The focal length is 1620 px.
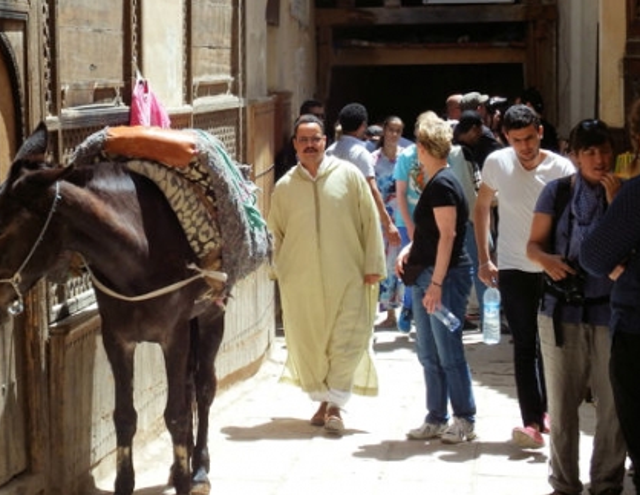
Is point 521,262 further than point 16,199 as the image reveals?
Yes

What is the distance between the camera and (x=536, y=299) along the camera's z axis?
28.1 feet

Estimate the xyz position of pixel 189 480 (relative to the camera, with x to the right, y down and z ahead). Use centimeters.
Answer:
(-60, 107, 745)

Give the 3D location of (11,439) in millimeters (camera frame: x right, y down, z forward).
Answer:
(-1354, 841, 7053)

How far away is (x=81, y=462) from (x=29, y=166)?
6.42 ft

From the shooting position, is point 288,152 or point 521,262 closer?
point 521,262

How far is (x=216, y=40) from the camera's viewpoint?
37.2ft

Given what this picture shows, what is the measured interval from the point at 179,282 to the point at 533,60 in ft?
47.4

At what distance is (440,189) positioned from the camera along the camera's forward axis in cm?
909

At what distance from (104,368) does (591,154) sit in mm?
2794

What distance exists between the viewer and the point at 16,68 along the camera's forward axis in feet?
22.8

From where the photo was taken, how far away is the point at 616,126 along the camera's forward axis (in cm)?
1380

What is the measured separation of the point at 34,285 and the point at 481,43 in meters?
15.3

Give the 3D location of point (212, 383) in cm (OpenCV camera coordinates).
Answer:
(-54, 69, 816)

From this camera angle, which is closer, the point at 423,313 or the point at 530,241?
the point at 530,241

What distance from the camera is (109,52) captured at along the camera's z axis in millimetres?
8545

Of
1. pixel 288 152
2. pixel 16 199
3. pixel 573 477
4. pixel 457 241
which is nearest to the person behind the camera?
pixel 16 199

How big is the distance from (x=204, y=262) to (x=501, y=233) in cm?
185

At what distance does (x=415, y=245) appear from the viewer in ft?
30.5

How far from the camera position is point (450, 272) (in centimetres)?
927

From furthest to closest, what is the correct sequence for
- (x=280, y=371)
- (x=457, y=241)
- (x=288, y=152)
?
(x=288, y=152)
(x=280, y=371)
(x=457, y=241)

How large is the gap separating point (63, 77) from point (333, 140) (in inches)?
437

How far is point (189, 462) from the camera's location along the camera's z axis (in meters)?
7.52
